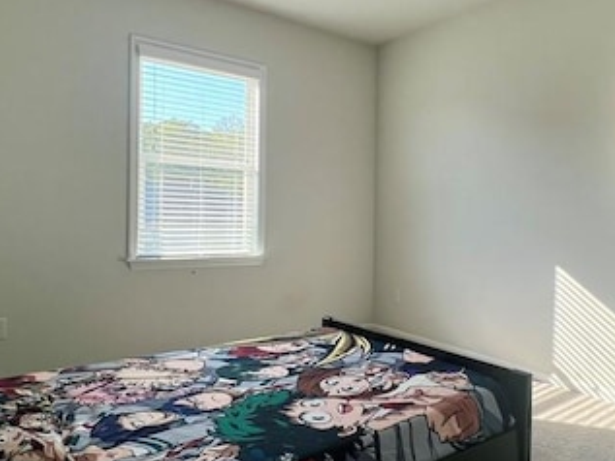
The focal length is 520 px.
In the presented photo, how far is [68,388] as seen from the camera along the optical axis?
7.43 ft

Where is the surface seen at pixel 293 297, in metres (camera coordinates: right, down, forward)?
(-0.08, 0.56, 4.39)

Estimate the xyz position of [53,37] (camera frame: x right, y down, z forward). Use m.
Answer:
(-1.52, -1.19, 3.44)

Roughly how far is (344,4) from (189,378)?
293cm

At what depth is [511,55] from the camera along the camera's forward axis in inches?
140

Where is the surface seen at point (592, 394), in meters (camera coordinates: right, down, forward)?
(1.83, 1.05, 3.06)

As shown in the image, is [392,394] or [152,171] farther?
[152,171]

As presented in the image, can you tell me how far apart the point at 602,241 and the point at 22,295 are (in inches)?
140

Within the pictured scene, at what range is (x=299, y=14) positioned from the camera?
414cm

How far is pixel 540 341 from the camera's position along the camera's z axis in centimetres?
338

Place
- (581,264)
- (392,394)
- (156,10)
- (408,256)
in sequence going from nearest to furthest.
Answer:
(392,394) < (581,264) < (156,10) < (408,256)

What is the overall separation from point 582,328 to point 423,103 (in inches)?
87.4

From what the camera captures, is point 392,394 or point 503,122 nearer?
point 392,394

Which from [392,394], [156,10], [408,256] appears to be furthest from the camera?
[408,256]

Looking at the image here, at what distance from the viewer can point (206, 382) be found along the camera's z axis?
2.29m

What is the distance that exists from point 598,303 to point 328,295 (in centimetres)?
227

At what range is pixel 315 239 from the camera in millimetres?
4476

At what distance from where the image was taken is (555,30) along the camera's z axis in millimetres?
3232

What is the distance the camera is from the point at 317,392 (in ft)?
6.85

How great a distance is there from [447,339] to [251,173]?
2073 mm

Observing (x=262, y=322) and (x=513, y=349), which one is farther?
(x=262, y=322)

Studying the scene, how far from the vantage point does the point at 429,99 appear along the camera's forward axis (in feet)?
13.9

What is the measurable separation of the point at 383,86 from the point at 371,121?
1.10 feet
